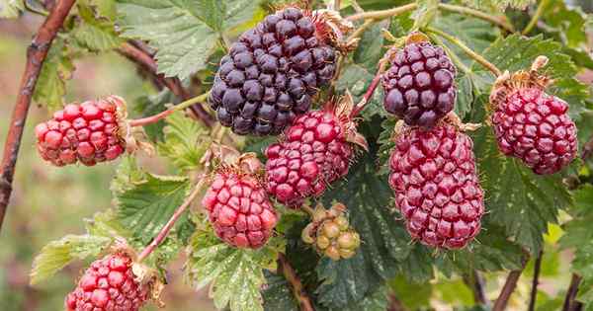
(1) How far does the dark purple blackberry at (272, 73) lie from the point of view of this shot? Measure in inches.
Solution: 11.0 in
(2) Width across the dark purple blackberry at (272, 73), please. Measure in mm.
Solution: 24 mm
